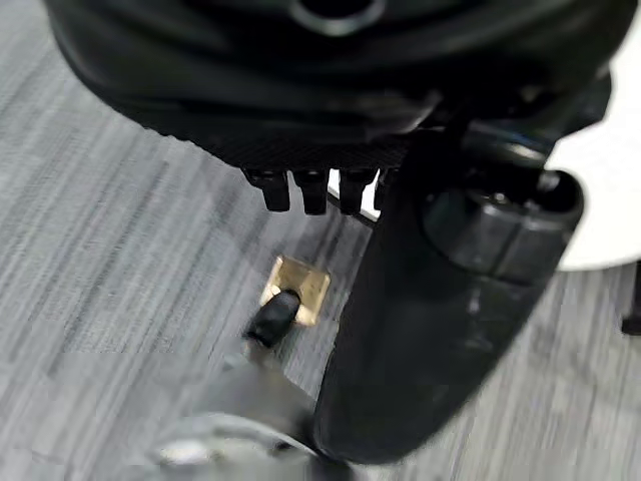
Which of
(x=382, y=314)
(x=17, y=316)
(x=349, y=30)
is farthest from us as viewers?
(x=17, y=316)

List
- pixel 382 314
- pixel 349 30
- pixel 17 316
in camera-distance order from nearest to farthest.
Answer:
pixel 349 30
pixel 382 314
pixel 17 316

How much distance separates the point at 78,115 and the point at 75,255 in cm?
29.4

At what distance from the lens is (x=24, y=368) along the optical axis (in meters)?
0.57

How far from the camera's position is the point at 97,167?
0.62 m

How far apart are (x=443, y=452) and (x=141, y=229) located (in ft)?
2.61

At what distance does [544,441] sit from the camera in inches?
28.00

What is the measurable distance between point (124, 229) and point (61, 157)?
0.20 meters

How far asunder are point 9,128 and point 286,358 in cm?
74.7

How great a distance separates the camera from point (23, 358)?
0.57 metres

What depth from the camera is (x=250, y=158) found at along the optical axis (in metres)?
0.08

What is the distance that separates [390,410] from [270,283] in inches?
22.74

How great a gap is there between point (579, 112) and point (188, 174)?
705 mm

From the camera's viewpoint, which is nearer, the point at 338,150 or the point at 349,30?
the point at 349,30

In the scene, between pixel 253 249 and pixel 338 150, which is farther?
pixel 253 249

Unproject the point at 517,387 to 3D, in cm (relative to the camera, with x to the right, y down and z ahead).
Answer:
(42.3, 31.0, 71.2)

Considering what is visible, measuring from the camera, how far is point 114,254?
61.0 centimetres

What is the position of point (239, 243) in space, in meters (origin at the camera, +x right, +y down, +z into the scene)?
(-0.202, -0.023, 0.639)

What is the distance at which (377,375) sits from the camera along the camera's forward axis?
0.07 metres

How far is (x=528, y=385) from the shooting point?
0.72 metres

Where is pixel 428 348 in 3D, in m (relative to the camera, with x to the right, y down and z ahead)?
(0.019, 0.019, 0.062)

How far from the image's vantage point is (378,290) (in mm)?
63

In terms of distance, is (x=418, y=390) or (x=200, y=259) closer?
(x=418, y=390)
